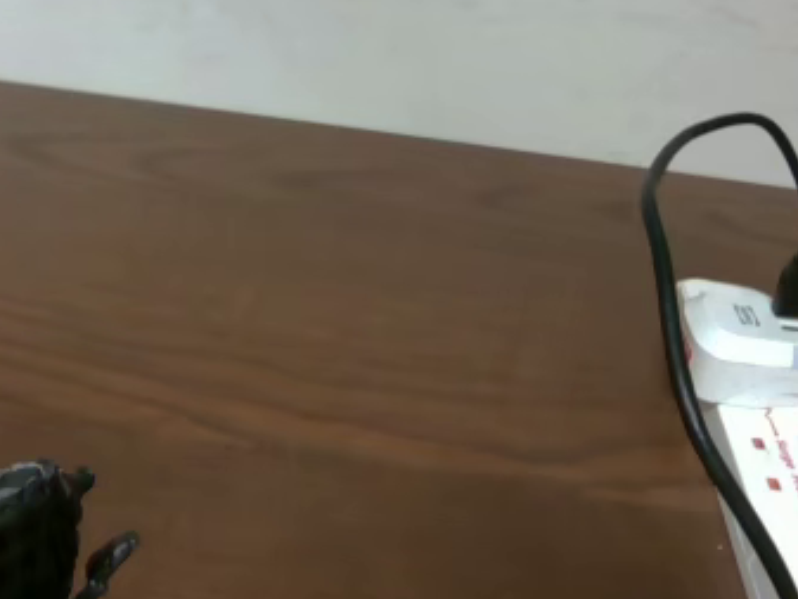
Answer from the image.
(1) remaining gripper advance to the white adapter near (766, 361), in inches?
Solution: Around 8.3 in forward.
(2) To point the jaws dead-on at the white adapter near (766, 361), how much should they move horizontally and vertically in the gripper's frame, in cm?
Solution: Go 13.8 cm to the right and 11.0 cm down.
